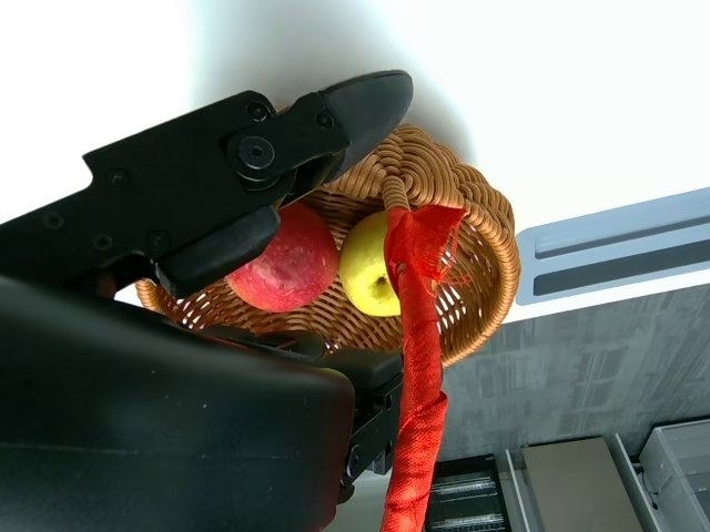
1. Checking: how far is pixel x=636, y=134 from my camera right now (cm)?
27.0 centimeters
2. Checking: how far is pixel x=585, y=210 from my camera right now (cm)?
31.7 centimeters
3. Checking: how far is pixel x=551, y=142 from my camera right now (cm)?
27.1 centimeters
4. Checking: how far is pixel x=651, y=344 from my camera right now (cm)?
160.6 centimeters
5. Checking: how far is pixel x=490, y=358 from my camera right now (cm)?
161.0 centimeters
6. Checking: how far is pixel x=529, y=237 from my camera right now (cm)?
33.6 centimeters
